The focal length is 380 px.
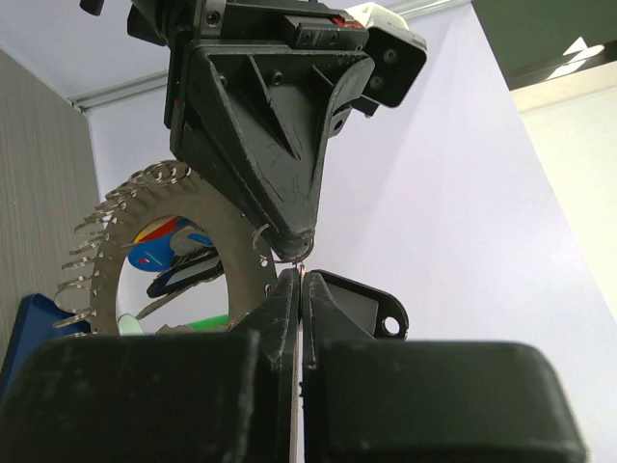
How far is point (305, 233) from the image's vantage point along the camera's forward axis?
13.2cm

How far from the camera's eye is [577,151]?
1.076 meters

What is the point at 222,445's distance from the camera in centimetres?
3.0

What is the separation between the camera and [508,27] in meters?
1.381

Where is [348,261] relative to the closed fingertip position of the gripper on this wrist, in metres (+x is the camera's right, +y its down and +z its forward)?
(0.081, 0.045, 0.622)

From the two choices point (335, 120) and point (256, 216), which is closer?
point (256, 216)

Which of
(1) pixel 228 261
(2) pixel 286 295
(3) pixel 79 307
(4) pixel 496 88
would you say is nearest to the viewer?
(2) pixel 286 295

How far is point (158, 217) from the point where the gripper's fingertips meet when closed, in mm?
86

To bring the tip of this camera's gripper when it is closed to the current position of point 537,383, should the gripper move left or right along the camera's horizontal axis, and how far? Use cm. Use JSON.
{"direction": "right", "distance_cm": 2.2}

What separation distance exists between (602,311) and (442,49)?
64.2 centimetres

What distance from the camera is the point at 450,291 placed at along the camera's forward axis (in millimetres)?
745

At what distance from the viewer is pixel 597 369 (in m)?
0.696

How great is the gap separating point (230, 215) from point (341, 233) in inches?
24.51

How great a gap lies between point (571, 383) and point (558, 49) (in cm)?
120.8

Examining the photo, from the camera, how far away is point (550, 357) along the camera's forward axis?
2.314ft

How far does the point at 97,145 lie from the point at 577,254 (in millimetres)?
1052

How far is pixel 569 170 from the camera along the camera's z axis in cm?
106.4

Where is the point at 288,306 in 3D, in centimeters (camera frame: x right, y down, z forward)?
(-0.5, 1.9, 9.8)

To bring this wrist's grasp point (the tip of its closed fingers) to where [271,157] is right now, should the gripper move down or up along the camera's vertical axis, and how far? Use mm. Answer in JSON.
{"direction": "up", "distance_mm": 46}

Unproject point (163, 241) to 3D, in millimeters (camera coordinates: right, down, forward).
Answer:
(-73, 5, 188)

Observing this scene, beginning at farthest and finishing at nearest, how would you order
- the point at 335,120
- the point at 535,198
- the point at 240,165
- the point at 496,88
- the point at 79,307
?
the point at 496,88 > the point at 535,198 > the point at 79,307 > the point at 335,120 > the point at 240,165

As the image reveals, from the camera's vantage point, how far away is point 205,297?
0.774 m

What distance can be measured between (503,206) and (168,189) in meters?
0.754

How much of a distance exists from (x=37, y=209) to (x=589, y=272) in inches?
39.00

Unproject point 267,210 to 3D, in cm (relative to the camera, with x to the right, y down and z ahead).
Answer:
(-1.5, -0.7, 13.7)

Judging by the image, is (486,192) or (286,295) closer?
(286,295)

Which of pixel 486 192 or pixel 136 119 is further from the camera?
pixel 136 119
